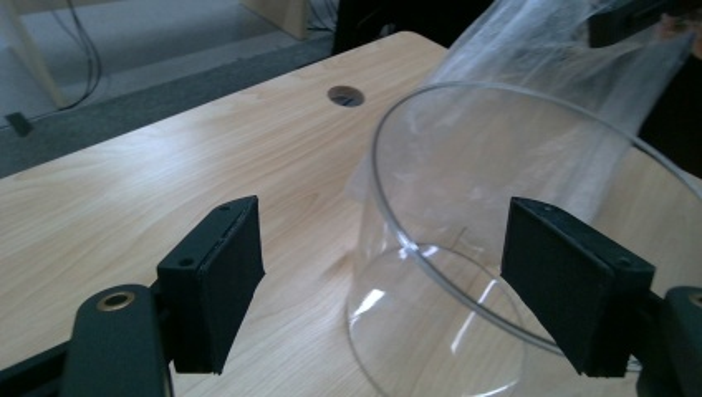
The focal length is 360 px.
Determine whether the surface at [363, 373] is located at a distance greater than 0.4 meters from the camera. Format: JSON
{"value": false}
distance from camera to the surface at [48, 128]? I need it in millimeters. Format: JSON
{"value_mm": 1235}
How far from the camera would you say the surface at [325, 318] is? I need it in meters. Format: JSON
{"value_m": 0.266}
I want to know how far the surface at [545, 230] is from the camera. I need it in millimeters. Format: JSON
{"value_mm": 84}
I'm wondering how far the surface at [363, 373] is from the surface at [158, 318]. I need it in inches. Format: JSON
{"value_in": 8.4}
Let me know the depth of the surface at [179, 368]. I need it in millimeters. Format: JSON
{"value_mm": 71}
